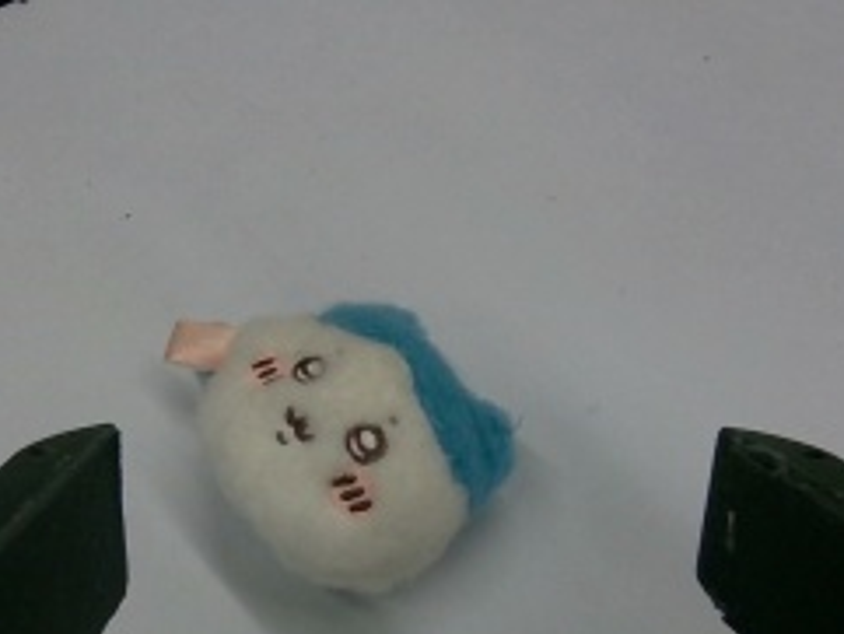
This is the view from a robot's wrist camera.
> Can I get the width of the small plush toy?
0.063 metres
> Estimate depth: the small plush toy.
0.141 metres
